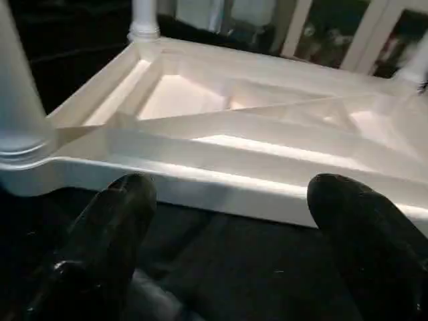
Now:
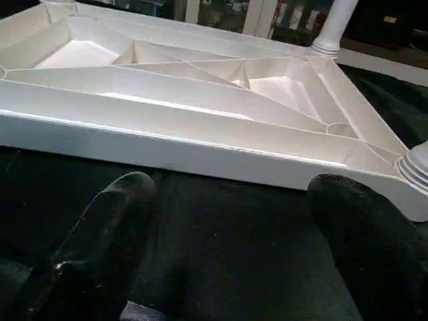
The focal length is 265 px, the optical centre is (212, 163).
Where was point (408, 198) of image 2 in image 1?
out of view
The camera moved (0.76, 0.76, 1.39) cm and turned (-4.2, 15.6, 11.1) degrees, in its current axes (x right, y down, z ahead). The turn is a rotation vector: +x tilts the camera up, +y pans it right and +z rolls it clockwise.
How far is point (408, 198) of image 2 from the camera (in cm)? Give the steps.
Match in image 1: out of view, so can't triangulate
Estimated depth ≈ 20.9 cm
